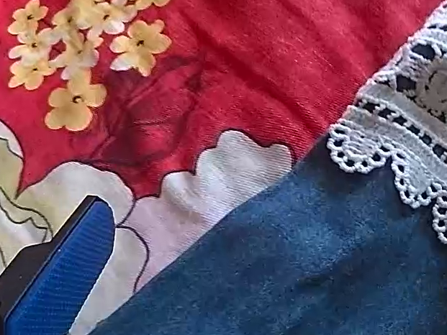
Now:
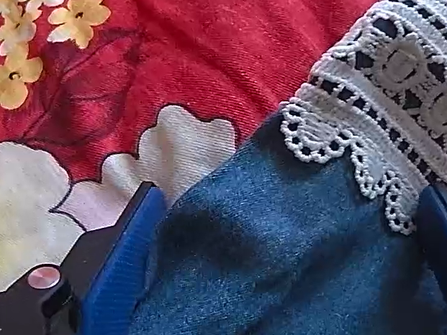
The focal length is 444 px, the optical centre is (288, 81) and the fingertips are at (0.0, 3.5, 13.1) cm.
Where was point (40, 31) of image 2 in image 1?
[103, 59]
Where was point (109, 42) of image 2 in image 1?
[171, 69]
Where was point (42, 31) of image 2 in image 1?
[104, 58]
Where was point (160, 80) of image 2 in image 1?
[221, 106]
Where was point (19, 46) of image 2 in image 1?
[81, 71]
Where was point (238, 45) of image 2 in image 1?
[294, 76]
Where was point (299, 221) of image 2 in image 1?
[340, 230]
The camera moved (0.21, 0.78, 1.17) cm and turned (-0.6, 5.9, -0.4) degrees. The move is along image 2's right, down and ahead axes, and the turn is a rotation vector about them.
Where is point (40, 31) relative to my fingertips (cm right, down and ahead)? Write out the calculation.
Match in image 1: (103, 59)
Lens distortion: too large to triangulate
Estimated depth ~ 15.7 cm
Right of the camera ~ -9.9 cm
Down from the camera ~ -2.0 cm
From the fingertips = (right, down, depth) - fingertips = (-9.9, -2.0, 15.7) - (0.0, 3.5, 13.1) = (-9.9, -5.5, 2.6) cm
Would the fingertips close on that exact spot? no
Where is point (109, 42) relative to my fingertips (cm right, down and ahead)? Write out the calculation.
Match in image 1: (171, 69)
Lens distortion: too large to triangulate
Estimated depth ~ 15.1 cm
Right of the camera ~ -6.4 cm
Down from the camera ~ -1.4 cm
From the fingertips = (right, down, depth) - fingertips = (-6.4, -1.4, 15.1) - (0.0, 3.5, 13.1) = (-6.4, -4.9, 2.0) cm
Would the fingertips close on that exact spot? no
